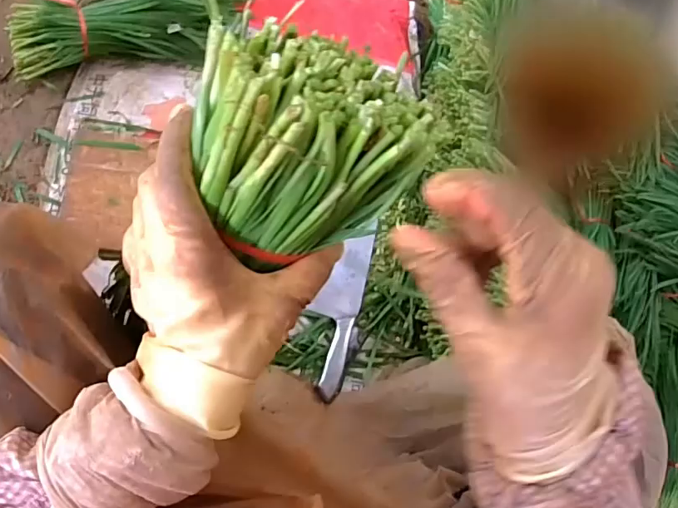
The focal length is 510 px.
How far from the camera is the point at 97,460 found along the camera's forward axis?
0.207m

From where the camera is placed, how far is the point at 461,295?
0.198 metres

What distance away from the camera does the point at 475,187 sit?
18.2 cm

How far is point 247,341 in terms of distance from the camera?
0.244 meters

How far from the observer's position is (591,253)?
0.602 feet

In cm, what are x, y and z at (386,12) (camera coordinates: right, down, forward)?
(12.2, -48.0, 94.6)

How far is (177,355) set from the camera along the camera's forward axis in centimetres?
24.2

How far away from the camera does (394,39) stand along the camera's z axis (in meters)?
0.924

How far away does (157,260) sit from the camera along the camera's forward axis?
0.239m

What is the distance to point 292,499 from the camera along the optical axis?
0.299 metres

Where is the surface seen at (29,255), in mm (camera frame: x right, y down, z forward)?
(-180, -2, 261)

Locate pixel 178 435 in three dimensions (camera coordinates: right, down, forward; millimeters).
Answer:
(-76, 89, 229)
